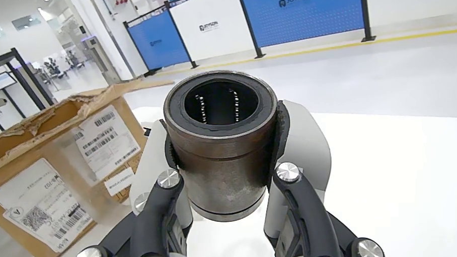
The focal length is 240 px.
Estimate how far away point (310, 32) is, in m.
3.035
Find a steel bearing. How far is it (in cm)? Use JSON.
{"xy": [220, 157], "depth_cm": 9.6}
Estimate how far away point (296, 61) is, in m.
2.791
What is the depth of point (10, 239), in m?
0.420
